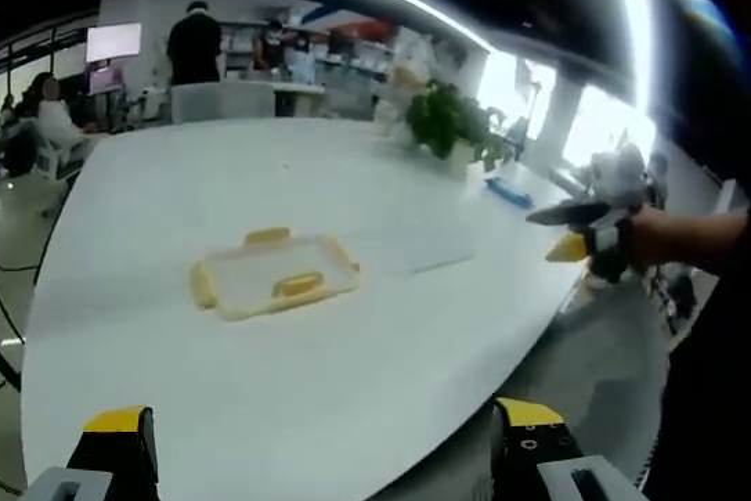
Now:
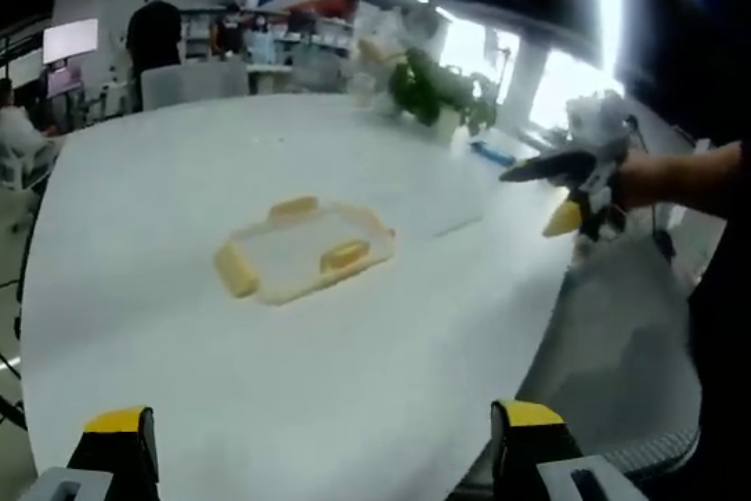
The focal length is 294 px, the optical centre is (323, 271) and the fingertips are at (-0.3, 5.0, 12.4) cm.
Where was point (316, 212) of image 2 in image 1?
[288, 241]
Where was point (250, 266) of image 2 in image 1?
[212, 285]
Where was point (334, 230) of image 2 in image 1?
[299, 260]
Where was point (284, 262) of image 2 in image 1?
[246, 284]
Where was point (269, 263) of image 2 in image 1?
[232, 284]
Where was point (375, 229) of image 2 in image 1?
[341, 261]
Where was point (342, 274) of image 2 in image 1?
[297, 301]
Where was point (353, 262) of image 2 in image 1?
[307, 291]
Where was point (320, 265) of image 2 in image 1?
[273, 291]
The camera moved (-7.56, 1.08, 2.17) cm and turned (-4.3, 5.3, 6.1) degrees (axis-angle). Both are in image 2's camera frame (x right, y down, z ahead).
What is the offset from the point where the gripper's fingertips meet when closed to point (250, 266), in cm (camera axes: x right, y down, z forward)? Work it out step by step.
Match in image 1: (212, 285)
Lens distortion: small
Without the rotation = (212, 285) rotated by (4.3, -5.3, -6.1) degrees = (181, 277)
Shift in x = 181 − 250 = -69 px
Pixels from centre = 181 − 323 = -142 px
Depth = (focal length × move right − pixels from centre × move ahead) / shift = (294 × (-7.56) − (-142) × 2.17) / (-69) = (-2222.64 − (-308.14)) / (-69) = -1914.5 / (-69) = 27.7 cm
Right of the camera ≈ -7.1 cm
Down from the camera ≈ -0.5 cm
From the fingertips = (right, down, depth) − fingertips = (-7.1, -0.5, 27.7) − (-0.3, 5.0, 12.4) = (-6.8, -5.5, 15.3) cm
Would the fingertips close on that exact spot? no
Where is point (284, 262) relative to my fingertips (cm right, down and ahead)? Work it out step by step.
Match in image 1: (246, 284)
Lens distortion: small
Without the rotation = (246, 284) rotated by (4.3, -5.3, -6.1) degrees = (217, 272)
Shift in x = 217 − 284 = -67 px
Pixels from centre = 217 − 323 = -106 px
Depth = (focal length × move right − pixels from centre × move ahead) / shift = (294 × (-7.56) − (-106) × 2.17) / (-67) = (-2222.64 − (-230.02)) / (-67) = -1992.62 / (-67) = 29.7 cm
Right of the camera = (x − centre x) × depth / focal length = (284 − 323) × 29.7 / 294 = -3.9 cm
Down from the camera = (y − centre y) × depth / focal length = (262 − 271) × 29.7 / 294 = -0.9 cm
From the fingertips = (right, down, depth) − fingertips = (-3.9, -0.9, 29.7) − (-0.3, 5.0, 12.4) = (-3.6, -5.9, 17.3) cm
Would the fingertips close on that exact spot? no
